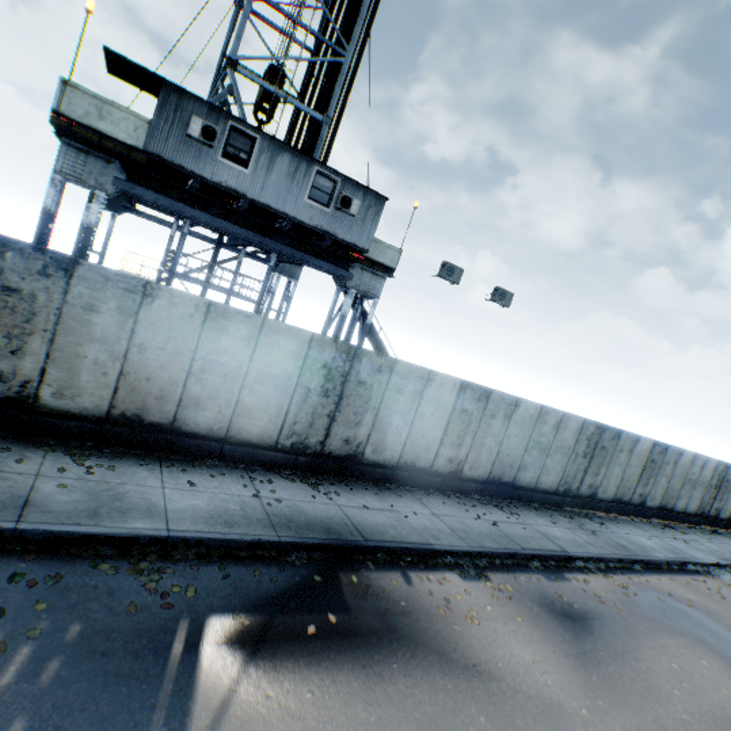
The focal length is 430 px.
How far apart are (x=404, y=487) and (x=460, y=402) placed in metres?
2.94

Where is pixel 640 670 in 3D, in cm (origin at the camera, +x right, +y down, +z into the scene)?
(492, 547, 805)

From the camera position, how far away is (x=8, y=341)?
7.48 meters

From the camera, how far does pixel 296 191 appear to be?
41.4 ft

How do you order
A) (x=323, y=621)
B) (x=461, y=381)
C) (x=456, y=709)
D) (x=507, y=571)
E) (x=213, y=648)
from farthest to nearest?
1. (x=461, y=381)
2. (x=507, y=571)
3. (x=323, y=621)
4. (x=456, y=709)
5. (x=213, y=648)

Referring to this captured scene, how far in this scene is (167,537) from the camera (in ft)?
21.7

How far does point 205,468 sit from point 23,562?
395cm

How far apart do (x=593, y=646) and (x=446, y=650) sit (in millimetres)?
3502

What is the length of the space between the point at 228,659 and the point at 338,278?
13294mm

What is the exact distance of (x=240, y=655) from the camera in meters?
5.23

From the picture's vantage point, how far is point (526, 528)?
1280 centimetres

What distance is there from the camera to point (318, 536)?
321 inches

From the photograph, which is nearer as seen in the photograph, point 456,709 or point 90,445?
point 456,709

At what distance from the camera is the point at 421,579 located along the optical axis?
8.37m

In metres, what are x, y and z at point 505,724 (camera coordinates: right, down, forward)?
(1.77, 4.58, 5.69)

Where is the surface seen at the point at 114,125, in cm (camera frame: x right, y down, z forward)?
(-611, -583, 1024)

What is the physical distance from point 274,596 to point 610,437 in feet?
48.9

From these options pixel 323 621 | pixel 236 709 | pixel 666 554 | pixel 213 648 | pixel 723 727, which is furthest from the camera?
pixel 666 554

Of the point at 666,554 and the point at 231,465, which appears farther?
the point at 666,554

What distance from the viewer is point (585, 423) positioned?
1588cm

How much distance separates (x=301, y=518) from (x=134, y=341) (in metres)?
4.81

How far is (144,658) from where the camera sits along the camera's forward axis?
15.5 feet
